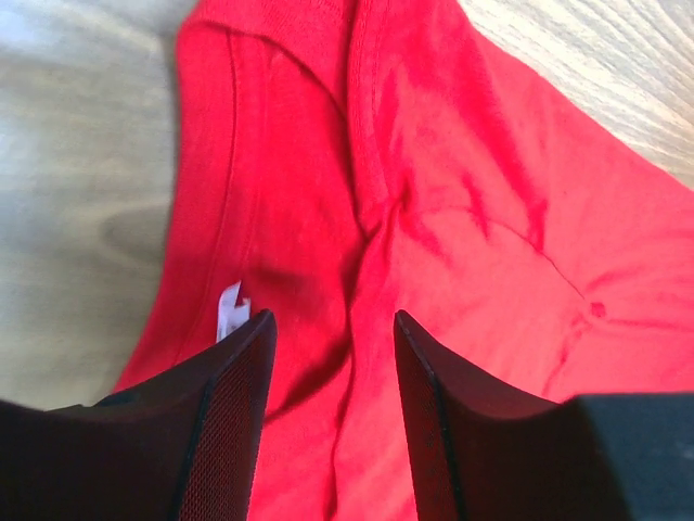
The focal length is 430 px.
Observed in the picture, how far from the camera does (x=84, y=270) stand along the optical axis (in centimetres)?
12.4

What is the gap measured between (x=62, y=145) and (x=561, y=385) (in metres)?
0.314

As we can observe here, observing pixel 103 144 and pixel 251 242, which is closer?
pixel 103 144

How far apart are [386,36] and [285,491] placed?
19.3cm

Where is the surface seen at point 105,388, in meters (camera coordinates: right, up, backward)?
(-0.080, -0.040, -0.138)

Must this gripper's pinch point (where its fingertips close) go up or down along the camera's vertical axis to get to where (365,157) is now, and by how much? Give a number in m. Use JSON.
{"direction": "up", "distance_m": 0.059}

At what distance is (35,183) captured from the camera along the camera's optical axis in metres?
0.111

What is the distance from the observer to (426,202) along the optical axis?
18.0cm

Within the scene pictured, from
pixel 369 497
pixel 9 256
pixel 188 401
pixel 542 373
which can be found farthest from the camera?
pixel 542 373

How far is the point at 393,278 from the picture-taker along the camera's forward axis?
18.2cm

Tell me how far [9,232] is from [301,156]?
0.088m

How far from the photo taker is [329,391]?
0.180 m

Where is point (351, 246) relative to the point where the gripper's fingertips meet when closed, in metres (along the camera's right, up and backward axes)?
(0.007, 0.026, -0.020)

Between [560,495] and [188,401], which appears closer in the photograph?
[560,495]

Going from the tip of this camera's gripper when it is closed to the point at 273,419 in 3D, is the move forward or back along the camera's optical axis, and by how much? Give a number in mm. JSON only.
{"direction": "forward", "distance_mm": 24}

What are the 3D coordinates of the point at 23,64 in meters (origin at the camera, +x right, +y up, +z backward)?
(-0.080, 0.049, -0.103)

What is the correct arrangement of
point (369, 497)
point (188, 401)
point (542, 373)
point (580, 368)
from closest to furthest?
point (188, 401), point (369, 497), point (542, 373), point (580, 368)

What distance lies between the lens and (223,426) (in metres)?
0.089

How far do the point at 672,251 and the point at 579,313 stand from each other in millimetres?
122

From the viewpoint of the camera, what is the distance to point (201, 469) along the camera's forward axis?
0.076 metres

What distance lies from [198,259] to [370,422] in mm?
117

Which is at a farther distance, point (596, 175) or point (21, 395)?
point (596, 175)

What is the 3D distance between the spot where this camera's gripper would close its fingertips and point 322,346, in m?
0.027

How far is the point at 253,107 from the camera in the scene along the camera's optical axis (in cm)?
13.3

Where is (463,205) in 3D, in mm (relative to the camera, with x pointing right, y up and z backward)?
(52, 27, -194)

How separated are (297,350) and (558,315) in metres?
0.177

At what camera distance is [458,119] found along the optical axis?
178 mm
